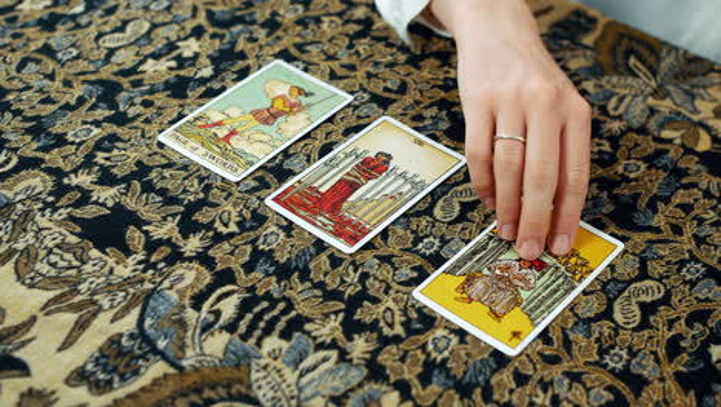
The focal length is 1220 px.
the depth at the tarot card seen at (513, 285)?
Answer: Roughly 73.3 centimetres
the depth at the spot at pixel (295, 42)?
Answer: Roughly 92.3 centimetres
the depth at the tarot card with red figure seen at (365, 184)?
Answer: Roughly 79.3 centimetres
the depth at the spot at pixel (637, 330)?
Answer: Roughly 71.1 centimetres
the depth at the spot at pixel (302, 265)?
Answer: Roughly 74.6 centimetres
the depth at the spot at pixel (136, 2)?
Answer: Roughly 96.3 centimetres
Length of the straight line joining the tarot card with red figure seen at (365, 184) and the tarot card seen at (513, 285)?
Answer: Roughly 12.4 centimetres
